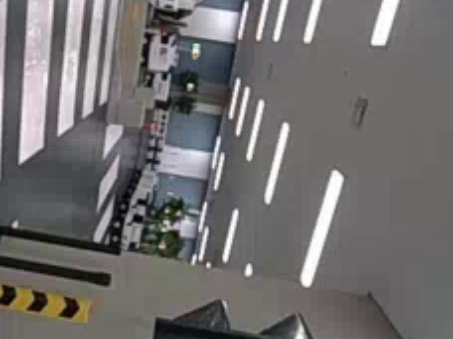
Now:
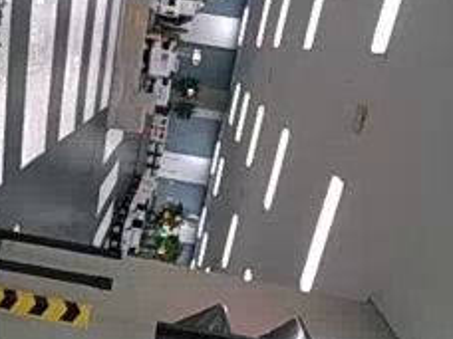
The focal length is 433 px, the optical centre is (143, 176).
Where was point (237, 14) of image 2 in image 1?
[236, 8]
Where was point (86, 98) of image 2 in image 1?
[85, 93]
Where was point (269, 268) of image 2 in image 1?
[269, 263]
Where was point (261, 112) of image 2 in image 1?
[261, 106]
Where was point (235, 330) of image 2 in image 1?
[235, 325]
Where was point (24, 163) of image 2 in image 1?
[23, 159]
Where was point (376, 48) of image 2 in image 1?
[376, 41]
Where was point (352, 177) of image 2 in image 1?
[352, 171]
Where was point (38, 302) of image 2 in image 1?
[37, 298]
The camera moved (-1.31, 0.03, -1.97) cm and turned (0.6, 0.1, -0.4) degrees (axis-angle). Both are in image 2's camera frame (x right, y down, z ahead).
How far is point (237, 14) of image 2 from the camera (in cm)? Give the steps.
Same point in image 1: (236, 8)
Lens distortion: small
Without the rotation = (236, 8) rotated by (-0.6, -0.1, 0.4) degrees = (236, 14)
Shift in x = 236 − 237 = -1 px, too small to triangulate
Depth ≈ 1374.0 cm
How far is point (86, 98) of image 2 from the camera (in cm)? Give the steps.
Same point in image 1: (85, 93)
Lens distortion: small
Without the rotation = (85, 93) rotated by (-0.6, -0.1, 0.4) degrees = (85, 97)
Shift in x = 85 − 86 = -1 px, too small to triangulate
Depth ≈ 495.0 cm
